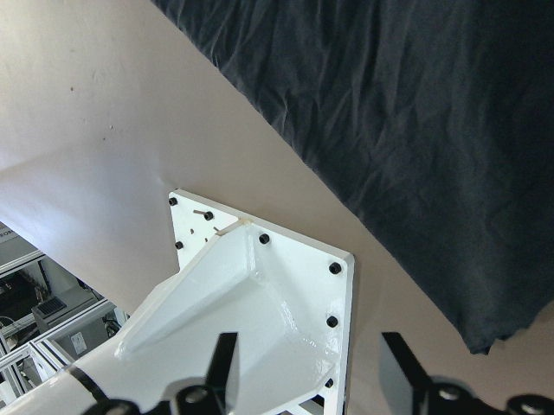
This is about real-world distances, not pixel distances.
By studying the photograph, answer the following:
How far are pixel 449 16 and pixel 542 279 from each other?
172 mm

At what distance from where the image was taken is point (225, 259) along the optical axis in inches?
15.09

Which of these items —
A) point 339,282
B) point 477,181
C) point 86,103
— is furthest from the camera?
point 86,103

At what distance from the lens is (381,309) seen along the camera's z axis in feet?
1.153

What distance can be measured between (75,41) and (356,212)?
40.5 cm

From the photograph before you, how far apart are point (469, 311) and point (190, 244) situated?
0.300 m

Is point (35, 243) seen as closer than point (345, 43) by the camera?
No

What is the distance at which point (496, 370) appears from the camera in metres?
0.301

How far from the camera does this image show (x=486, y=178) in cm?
25.0

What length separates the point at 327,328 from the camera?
15.23 inches

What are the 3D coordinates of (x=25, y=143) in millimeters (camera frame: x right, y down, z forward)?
(-443, -111, 701)

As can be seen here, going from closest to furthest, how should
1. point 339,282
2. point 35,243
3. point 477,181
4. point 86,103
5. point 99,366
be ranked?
point 477,181
point 99,366
point 339,282
point 86,103
point 35,243

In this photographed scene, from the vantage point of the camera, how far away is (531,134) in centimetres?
22.7

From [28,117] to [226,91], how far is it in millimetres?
467

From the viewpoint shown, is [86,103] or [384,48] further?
[86,103]

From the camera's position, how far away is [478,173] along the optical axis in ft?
0.827

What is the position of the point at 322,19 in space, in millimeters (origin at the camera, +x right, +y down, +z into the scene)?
(31, -130, 277)

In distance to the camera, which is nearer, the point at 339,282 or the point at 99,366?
the point at 99,366

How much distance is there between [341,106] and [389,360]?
0.653ft

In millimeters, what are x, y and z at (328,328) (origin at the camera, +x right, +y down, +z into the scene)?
(49, 119, 386)

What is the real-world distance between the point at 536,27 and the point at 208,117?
0.272m

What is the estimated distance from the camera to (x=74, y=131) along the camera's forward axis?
22.24 inches

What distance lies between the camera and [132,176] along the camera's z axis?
0.515 meters
